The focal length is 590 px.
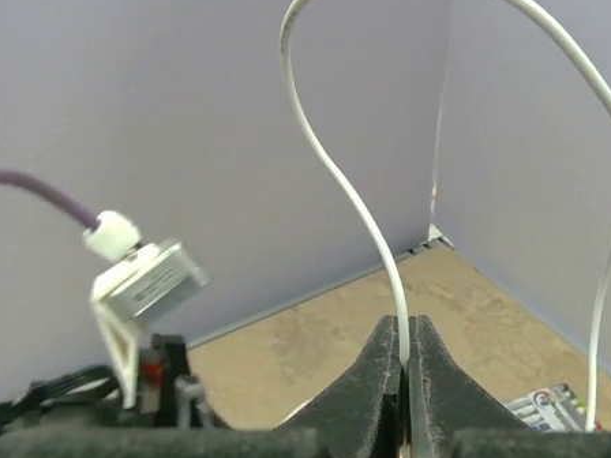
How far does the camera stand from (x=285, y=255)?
0.844m

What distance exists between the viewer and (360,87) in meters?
0.766

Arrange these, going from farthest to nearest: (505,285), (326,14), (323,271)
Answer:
(323,271) > (505,285) > (326,14)

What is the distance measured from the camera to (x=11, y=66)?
1.910 ft

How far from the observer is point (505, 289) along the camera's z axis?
818 mm

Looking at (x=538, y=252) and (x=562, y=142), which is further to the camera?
(x=538, y=252)

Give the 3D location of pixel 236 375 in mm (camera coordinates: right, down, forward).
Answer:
(-80, 177, 727)

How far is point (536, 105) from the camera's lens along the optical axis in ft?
2.216

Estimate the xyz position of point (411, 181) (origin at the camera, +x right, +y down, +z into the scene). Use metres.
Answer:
(0.162, -0.071, 0.892)

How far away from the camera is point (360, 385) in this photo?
0.312ft

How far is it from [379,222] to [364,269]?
80 mm

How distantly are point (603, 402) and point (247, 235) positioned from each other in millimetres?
490

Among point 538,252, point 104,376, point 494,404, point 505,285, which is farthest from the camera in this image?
point 505,285

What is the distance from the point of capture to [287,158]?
766 millimetres

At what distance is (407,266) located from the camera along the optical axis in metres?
0.875

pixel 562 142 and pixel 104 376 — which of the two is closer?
pixel 104 376

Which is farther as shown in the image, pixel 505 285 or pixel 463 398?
pixel 505 285

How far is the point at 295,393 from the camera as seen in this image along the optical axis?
69.7 centimetres

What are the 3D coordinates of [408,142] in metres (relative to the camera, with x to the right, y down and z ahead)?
(0.149, -0.124, 0.848)

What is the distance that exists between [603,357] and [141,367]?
61.5cm

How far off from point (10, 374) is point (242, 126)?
387 mm

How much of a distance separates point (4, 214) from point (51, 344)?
175mm

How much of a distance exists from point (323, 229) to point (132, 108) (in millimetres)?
311
